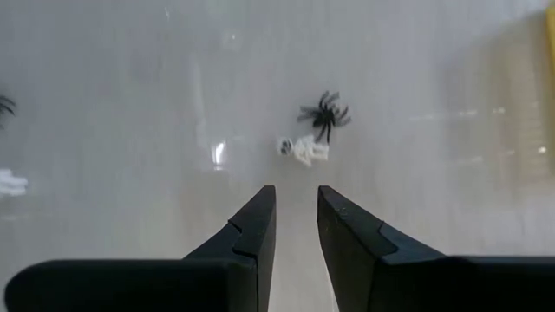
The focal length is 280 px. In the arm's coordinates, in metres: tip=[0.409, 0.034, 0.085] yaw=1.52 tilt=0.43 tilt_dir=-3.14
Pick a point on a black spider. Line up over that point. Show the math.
Black spider: pixel (328, 116)
Going straight down, the gripper lands at: (294, 190)
Gap right in the picture ≈ 0.023 m
Gap up in the picture ≈ 0.050 m
Picture right, in the arm's axes = (cos(yaw), sin(yaw)) = (cos(1.52), sin(1.52)) = (0.051, 0.999)
Picture up, in the arm's axes = (-sin(yaw), cos(yaw)) = (-0.999, 0.051)
Move = gap right × picture right + gap up × picture up = 0.023 × (0.051, 0.999) + 0.050 × (-0.999, 0.051) = (-0.049, 0.026) m
New position = tip + move = (0.409, 0.034) + (-0.049, 0.026) = (0.360, 0.060) m
Distance to move = √((-0.049)² + 0.026²) = 0.055 m
Lined up already (within 0.02 m)? 0.055 ≥ 0.02, so no
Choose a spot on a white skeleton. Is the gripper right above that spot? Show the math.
White skeleton: pixel (307, 150)
Going straight down, the gripper lands at: (294, 190)
Gap right in the picture ≈ 0.009 m
Gap up in the picture ≈ 0.026 m
Picture right, in the arm's axes = (cos(yaw), sin(yaw)) = (cos(1.52), sin(1.52)) = (0.051, 0.999)
Picture up, in the arm's axes = (-sin(yaw), cos(yaw)) = (-0.999, 0.051)
Move = gap right × picture right + gap up × picture up = 0.009 × (0.051, 0.999) + 0.026 × (-0.999, 0.051) = (-0.026, 0.010) m
New position = tip + move = (0.409, 0.034) + (-0.026, 0.010) = (0.383, 0.044) m
Distance to move = √((-0.026)² + 0.010²) = 0.028 m
Lined up (within 0.02 m)? 0.028 ≥ 0.02, so no
